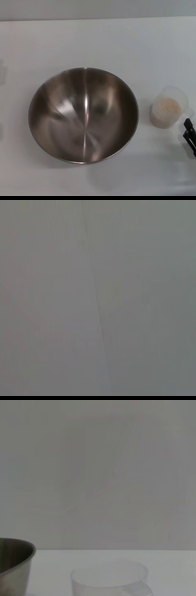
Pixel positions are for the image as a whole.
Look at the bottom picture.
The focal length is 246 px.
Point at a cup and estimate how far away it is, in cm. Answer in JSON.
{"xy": [110, 577], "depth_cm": 42.8}
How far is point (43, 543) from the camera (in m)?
0.586
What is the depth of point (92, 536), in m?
0.574
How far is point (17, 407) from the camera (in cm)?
53.9
